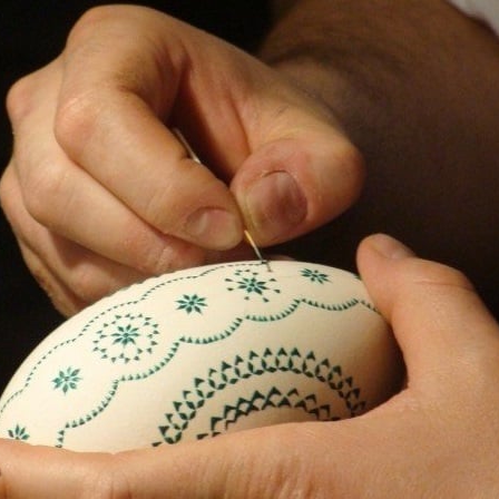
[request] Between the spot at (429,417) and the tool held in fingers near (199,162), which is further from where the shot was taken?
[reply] The tool held in fingers near (199,162).
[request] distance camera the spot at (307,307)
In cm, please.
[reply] 31.6 centimetres.
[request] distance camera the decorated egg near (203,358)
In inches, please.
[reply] 12.0 inches.
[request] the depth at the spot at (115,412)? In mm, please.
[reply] 302 millimetres.
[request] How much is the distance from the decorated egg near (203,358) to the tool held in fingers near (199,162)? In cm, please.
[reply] 5.9 centimetres.
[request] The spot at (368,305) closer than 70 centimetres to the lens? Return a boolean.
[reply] True
